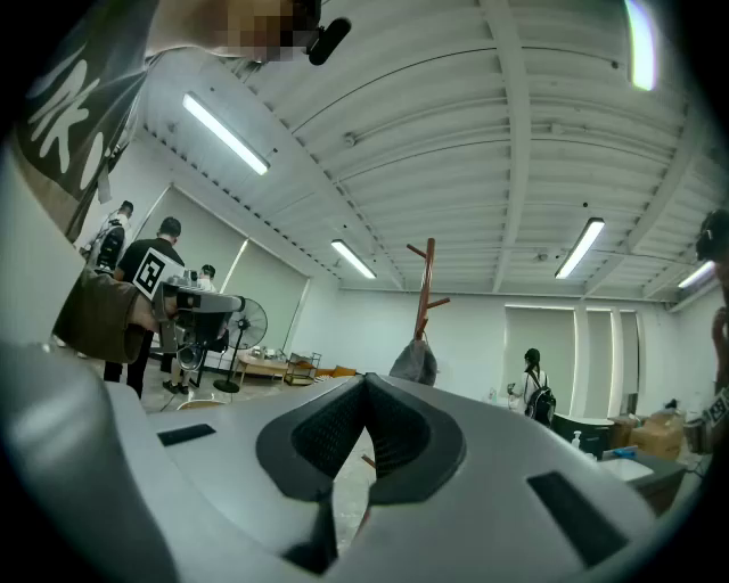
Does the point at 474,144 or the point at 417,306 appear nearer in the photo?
the point at 474,144

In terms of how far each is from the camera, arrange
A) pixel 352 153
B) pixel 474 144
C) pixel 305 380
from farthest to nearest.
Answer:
pixel 305 380 > pixel 352 153 > pixel 474 144

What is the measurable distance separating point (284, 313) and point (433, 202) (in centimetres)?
367.7

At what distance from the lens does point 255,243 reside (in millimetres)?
3110

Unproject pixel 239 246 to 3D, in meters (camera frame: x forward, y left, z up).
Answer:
(2.907, 2.481, 0.859)

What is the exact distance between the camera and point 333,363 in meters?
4.18

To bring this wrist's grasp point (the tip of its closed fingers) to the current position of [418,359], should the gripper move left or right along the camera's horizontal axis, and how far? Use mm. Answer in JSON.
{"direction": "right", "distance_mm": 163}

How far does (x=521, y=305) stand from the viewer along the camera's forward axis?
8.806 ft

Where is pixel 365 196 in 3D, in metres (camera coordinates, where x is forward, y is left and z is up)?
(1.984, 0.007, 1.163)

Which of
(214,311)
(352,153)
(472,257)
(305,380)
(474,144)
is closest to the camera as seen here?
(214,311)

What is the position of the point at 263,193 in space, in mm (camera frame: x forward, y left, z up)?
(2247, 1586, 1513)

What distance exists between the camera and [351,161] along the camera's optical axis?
155.3cm

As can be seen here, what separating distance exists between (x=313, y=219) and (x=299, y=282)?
186.5 centimetres

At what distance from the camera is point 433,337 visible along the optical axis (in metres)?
3.34

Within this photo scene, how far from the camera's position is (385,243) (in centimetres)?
280.4

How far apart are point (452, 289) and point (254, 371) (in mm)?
4242

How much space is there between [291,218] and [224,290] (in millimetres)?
1871

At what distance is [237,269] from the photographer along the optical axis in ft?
9.54

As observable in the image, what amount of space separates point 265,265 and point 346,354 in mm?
2801

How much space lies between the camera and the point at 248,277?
10.160 feet

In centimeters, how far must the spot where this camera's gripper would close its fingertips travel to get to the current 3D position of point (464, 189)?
207.3

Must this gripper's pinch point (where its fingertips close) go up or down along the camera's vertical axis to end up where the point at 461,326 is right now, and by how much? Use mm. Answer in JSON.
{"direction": "down", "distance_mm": 676}

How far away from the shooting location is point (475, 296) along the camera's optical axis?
323.4 cm

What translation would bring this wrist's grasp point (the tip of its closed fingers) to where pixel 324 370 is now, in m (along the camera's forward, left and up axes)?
(3.591, 0.949, -1.807)

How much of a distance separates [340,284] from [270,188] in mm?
3189

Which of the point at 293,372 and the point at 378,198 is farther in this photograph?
the point at 293,372

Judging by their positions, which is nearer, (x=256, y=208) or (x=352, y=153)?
(x=352, y=153)
